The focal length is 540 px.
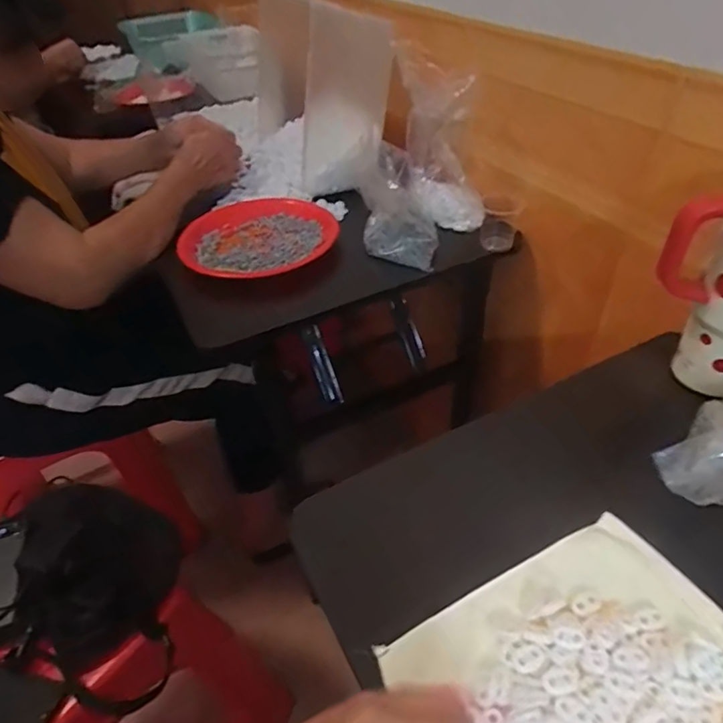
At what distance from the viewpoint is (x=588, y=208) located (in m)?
0.701

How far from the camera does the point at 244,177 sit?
1.044 metres

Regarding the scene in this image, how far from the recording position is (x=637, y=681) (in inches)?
13.45

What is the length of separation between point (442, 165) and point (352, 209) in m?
0.168

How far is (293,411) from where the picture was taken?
1113mm

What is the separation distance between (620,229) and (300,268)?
0.421 metres

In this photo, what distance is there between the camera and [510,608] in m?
0.387

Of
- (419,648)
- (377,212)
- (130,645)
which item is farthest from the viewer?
(377,212)

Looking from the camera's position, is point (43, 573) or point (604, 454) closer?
point (604, 454)

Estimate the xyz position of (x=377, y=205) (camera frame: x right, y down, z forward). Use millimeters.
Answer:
(24, -231, 796)

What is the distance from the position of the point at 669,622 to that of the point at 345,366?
2.374ft

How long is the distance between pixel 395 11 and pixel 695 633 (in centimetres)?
82.6

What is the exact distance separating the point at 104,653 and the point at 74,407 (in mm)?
392

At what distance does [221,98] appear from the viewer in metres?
1.411

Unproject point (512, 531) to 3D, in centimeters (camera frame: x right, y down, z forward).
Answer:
(16.7, 18.8, 59.3)

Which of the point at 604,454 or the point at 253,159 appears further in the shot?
the point at 253,159

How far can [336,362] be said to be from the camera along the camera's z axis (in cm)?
101.7

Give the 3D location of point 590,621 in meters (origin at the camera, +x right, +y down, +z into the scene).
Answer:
(0.161, 0.183, 0.377)

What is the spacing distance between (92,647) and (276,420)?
538 mm

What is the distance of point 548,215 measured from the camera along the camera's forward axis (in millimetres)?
749

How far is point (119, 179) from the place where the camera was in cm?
108.2

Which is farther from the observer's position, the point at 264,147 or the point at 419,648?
the point at 264,147

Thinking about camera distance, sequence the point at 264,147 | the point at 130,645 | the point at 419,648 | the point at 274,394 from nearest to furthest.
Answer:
the point at 419,648
the point at 130,645
the point at 274,394
the point at 264,147
